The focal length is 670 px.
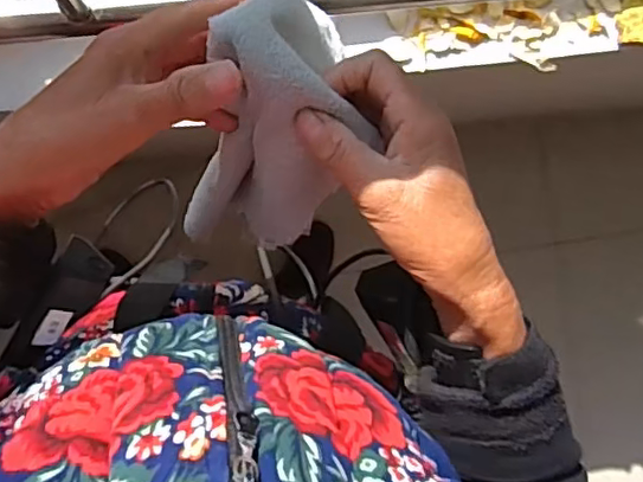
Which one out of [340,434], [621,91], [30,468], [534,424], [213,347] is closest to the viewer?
[30,468]

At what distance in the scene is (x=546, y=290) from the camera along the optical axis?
1.563 metres

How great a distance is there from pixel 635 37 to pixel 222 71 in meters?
0.631

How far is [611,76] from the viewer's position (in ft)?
4.278

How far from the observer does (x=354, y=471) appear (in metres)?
0.263

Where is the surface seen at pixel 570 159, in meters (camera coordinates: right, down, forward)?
(0.505, -0.175, 1.401)

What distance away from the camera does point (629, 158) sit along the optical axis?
140.6 cm

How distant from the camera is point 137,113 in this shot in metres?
0.294

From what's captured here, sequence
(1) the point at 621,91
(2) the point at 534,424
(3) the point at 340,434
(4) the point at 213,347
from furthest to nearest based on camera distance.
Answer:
(1) the point at 621,91
(2) the point at 534,424
(4) the point at 213,347
(3) the point at 340,434

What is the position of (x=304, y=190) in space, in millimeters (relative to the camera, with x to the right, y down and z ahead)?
(-10, -29, 363)

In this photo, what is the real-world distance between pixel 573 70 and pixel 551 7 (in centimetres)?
63.7

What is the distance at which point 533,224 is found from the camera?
1.500 meters

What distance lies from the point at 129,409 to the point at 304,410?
0.067m

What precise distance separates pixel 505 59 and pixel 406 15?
11.9cm

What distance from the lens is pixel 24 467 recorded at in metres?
0.246

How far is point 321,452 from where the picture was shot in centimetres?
25.4

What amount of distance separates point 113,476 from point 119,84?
0.534 ft

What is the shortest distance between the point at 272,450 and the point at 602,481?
1.441 m

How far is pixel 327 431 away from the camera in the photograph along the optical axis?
0.878 feet

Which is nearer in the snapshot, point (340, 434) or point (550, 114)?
point (340, 434)

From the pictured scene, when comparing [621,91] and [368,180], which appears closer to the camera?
[368,180]

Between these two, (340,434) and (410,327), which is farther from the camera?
(410,327)

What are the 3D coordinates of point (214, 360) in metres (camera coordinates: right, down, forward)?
(-0.047, 0.050, 0.303)
